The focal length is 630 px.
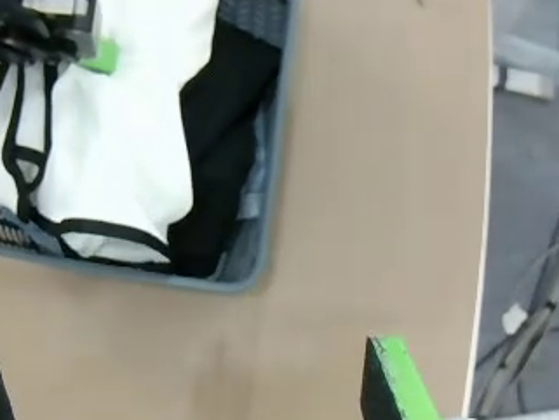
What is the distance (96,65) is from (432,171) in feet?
1.027

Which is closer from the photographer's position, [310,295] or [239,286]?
[239,286]

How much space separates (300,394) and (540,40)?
1379mm

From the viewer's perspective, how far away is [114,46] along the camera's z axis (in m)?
0.402

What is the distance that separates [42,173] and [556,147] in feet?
4.696

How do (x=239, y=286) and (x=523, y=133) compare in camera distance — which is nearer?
(x=239, y=286)

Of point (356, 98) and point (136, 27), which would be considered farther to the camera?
point (356, 98)

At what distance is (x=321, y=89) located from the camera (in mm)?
571

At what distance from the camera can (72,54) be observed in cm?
35.9

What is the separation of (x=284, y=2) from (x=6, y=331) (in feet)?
1.321

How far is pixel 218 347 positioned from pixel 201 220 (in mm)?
124

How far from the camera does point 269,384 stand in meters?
0.524

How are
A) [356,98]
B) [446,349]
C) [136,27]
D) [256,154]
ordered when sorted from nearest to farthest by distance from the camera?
[136,27] → [256,154] → [446,349] → [356,98]

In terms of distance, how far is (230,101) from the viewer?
47.3 centimetres

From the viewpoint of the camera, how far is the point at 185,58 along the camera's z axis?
0.427 m

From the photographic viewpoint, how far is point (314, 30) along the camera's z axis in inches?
22.92

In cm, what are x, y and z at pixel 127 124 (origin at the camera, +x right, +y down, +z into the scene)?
(-9.9, -5.6, 40.2)

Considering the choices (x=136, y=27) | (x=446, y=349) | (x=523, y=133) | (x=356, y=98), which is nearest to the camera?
(x=136, y=27)

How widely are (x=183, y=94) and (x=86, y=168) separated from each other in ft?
0.312

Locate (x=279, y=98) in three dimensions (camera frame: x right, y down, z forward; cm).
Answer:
(0.1, -7.7, 43.5)

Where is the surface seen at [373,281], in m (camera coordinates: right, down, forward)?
(0.082, 0.062, 0.542)

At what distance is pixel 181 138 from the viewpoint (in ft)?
1.367

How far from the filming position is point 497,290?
1.455 meters
